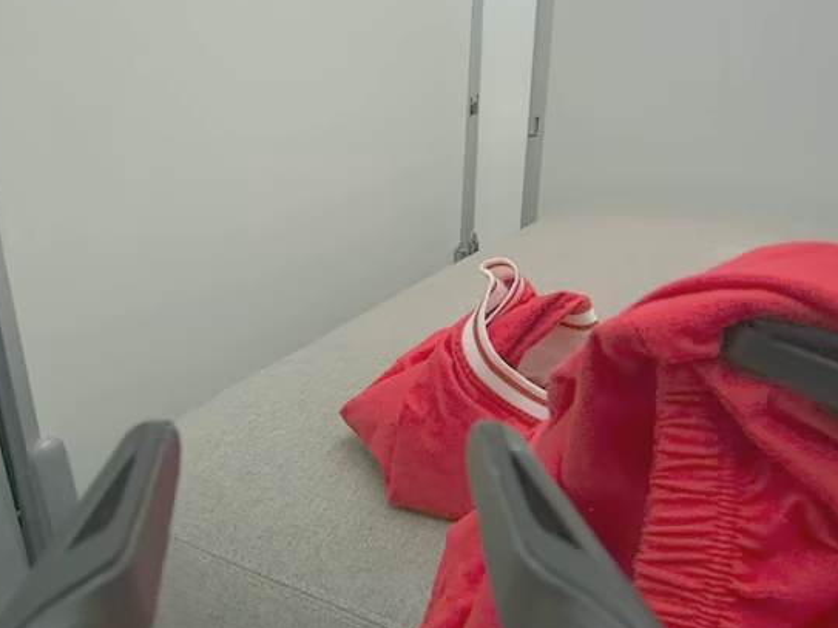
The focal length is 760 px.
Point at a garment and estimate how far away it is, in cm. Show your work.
Location: (466, 380)
Edges: (384, 481), (563, 294)
Size in the image = √((563 - 384)² + (481 - 294)²) = 259 px
Actual size ≈ 14.3 cm
Distance from the camera = focal length × actual size / size in the image = 760 × 14.3 / 259 = 42.0 cm
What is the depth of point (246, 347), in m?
1.012
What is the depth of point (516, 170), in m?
1.415
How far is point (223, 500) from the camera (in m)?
0.469
